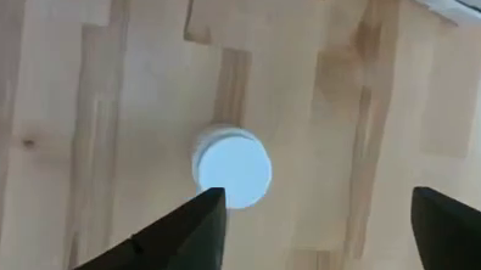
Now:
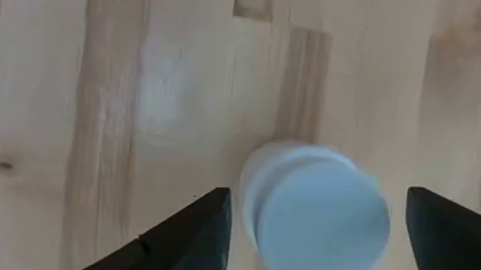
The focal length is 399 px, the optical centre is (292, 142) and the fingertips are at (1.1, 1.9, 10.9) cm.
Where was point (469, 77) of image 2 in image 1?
[345, 80]
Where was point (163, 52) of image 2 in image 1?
[136, 64]
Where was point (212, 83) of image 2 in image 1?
[170, 85]
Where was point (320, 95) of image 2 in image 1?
[244, 93]
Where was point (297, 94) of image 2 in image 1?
[228, 93]
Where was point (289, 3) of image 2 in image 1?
[222, 31]
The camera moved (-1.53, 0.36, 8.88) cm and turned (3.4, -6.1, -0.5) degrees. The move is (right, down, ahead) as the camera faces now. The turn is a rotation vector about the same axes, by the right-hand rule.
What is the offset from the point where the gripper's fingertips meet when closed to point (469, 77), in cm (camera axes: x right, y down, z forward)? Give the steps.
In image 1: (345, 80)
Lens distortion: small
Corrected for the turn = (345, 80) rotated by (-3.4, 6.1, 0.5) degrees = (389, 104)
Parallax in x = 389 − 469 = -80 px
Pixels from centre = 389 − 292 = 97 px
Depth = (focal length × move right − pixels from centre × move ahead) ÷ parallax = (399 × (-1.53) − 97 × 8.88) ÷ (-80) = (-610.47 − 861.36) ÷ (-80) = -1471.83 ÷ (-80) = 18.4 cm
Right of the camera = (x − centre x) × depth ÷ focal length = (469 − 292) × 18.4 ÷ 399 = 8.2 cm
Down from the camera = (y − centre y) × depth ÷ focal length = (77 − 142) × 18.4 ÷ 399 = -3.0 cm
Offset = (right, down, depth) − fingertips = (8.2, -3.0, 18.4) − (1.1, 1.9, 10.9) = (7.1, -4.9, 7.5) cm
Between the fingers? no
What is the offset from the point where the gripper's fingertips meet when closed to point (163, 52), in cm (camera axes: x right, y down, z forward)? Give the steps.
In image 1: (136, 64)
Lens distortion: small
Corrected for the turn = (136, 64) rotated by (-3.4, 6.1, 0.5) degrees = (185, 89)
Parallax in y = 89 − 52 = 37 px
Pixels from centre = 89 − 142 = -53 px
Depth = (focal length × move down − pixels from centre × move ahead) ÷ parallax = (399 × 0.36 − (-53) × 8.88) ÷ 37 = (143.64 − (-470.64)) ÷ 37 = 614.28 ÷ 37 = 16.6 cm
Right of the camera = (x − centre x) × depth ÷ focal length = (163 − 292) × 16.6 ÷ 399 = -5.4 cm
Down from the camera = (y − centre y) × depth ÷ focal length = (52 − 142) × 16.6 ÷ 399 = -3.7 cm
Offset = (right, down, depth) − fingertips = (-5.4, -3.7, 16.6) − (1.1, 1.9, 10.9) = (-6.5, -5.6, 5.7) cm
Between the fingers? no
